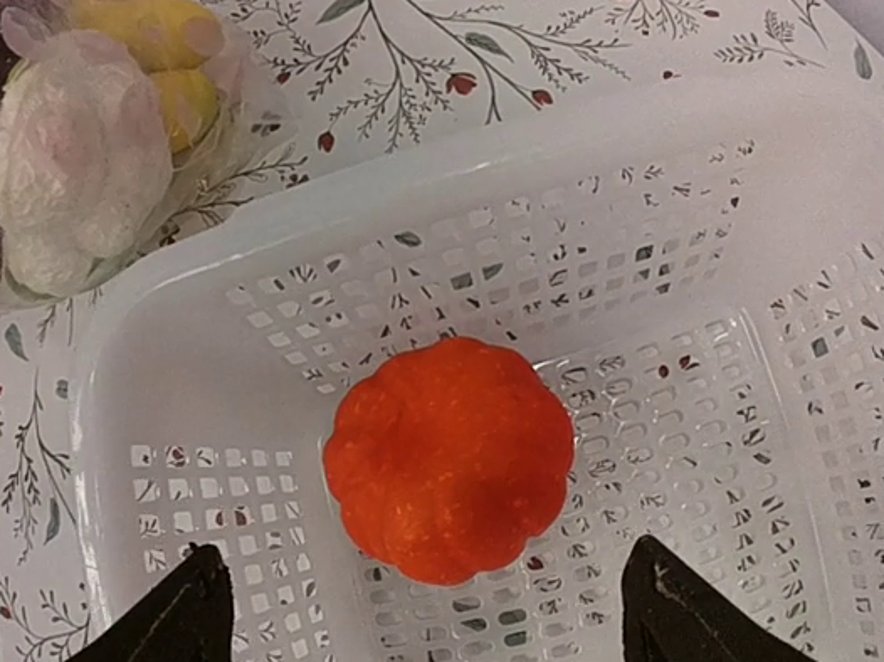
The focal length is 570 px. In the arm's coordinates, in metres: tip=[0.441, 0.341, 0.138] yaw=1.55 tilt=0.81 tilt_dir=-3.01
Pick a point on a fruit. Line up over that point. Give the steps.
Fruit: at (451, 444)
Going straight down, the gripper lands at: (461, 541)
Offset right in the picture ≈ -0.002 m
Offset up in the picture ≈ 0.028 m
Picture right, in the arm's axes = (cos(yaw), sin(yaw)) = (cos(1.55), sin(1.55)) = (0.021, 1.000)
Picture up, in the arm's axes = (-sin(yaw), cos(yaw)) = (-1.000, 0.021)
Move = offset right * picture right + offset up * picture up = -0.002 * (0.021, 1.000) + 0.028 * (-1.000, 0.021) = (-0.028, -0.001) m
Goal = tip + move = (0.441, 0.341) + (-0.028, -0.001) = (0.413, 0.340) m
Length of the move = sqrt((-0.028)^2 + (-0.001)^2) = 0.028 m
Lined up before moving (within 0.02 m)? 0.028 >= 0.02, so no
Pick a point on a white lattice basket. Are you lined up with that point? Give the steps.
White lattice basket: at (715, 257)
Going straight down, the gripper lands at: (461, 541)
Offset right in the picture ≈ 0.095 m
Offset up in the picture ≈ 0.088 m
Picture right, in the arm's axes = (cos(yaw), sin(yaw)) = (cos(1.55), sin(1.55)) = (0.021, 1.000)
Picture up, in the arm's axes = (-sin(yaw), cos(yaw)) = (-1.000, 0.021)
Move = offset right * picture right + offset up * picture up = 0.095 * (0.021, 1.000) + 0.088 * (-1.000, 0.021) = (-0.086, 0.097) m
Goal = tip + move = (0.441, 0.341) + (-0.086, 0.097) = (0.355, 0.438) m
Length of the move = sqrt((-0.086)^2 + 0.097^2) = 0.130 m
Lined up (within 0.02 m)? 0.130 >= 0.02, so no
